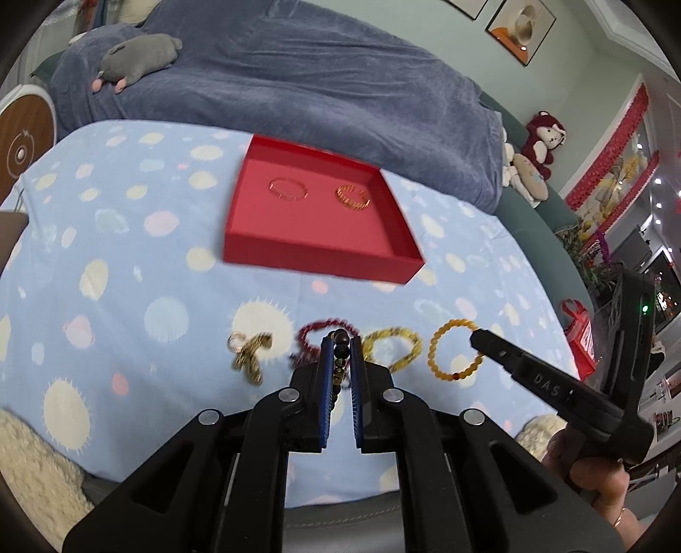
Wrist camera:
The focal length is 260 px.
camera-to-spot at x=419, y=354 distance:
296 millimeters
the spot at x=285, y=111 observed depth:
791 millimeters
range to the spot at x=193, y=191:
315 millimeters
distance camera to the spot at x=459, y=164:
1128 millimeters
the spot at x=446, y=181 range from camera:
1089 millimeters
